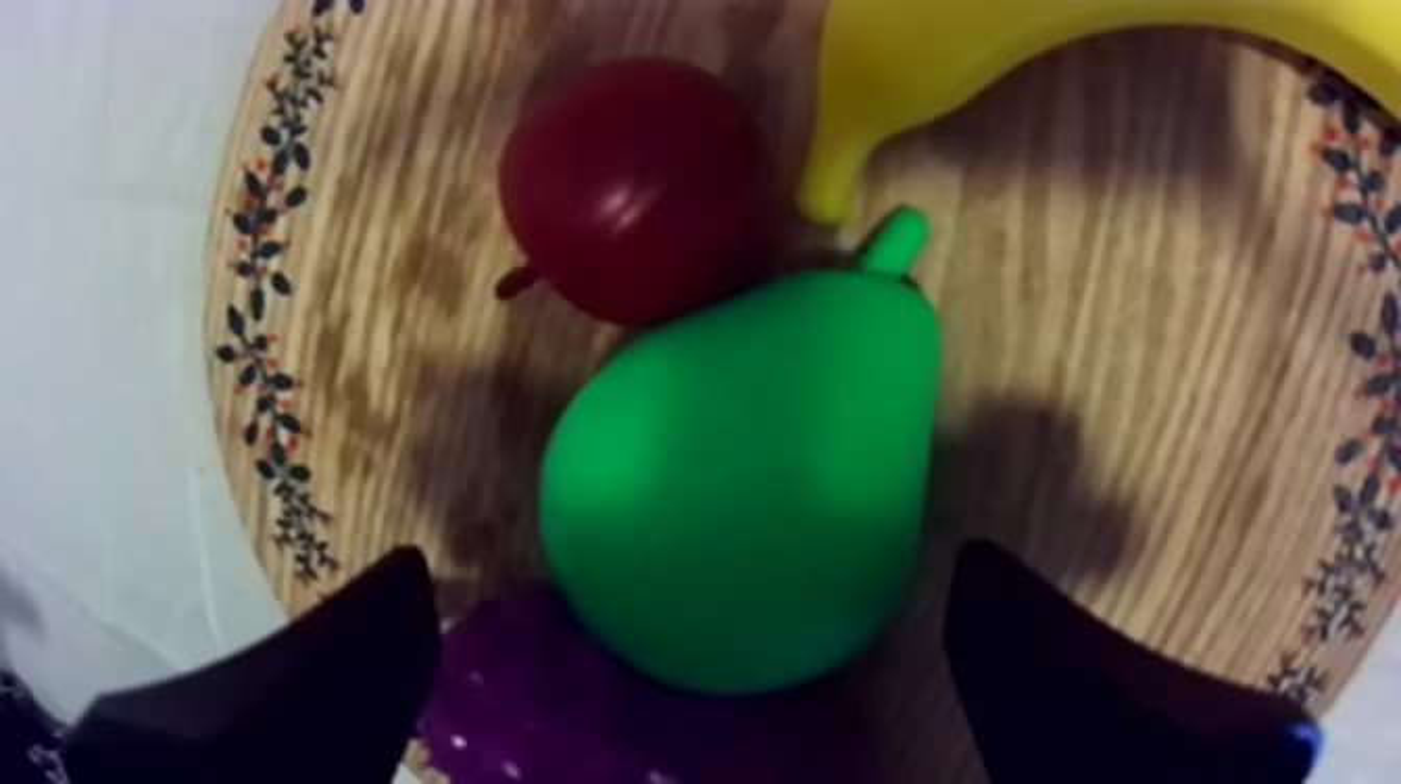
Input: Depth reading at the banana?
Output: 12.9 cm
Input: What does the small red fruit measure across?
Output: 4.9 cm
Input: Between the small red fruit and the wooden board, what's closest to the camera?
Output: The small red fruit
Input: Give the 3D distance separating the small red fruit near (x=624, y=184) and the banana near (x=1003, y=65).
Output: 7.0 cm
Input: Give me the range from the camera to the bright green pear.
Output: 12.4 cm
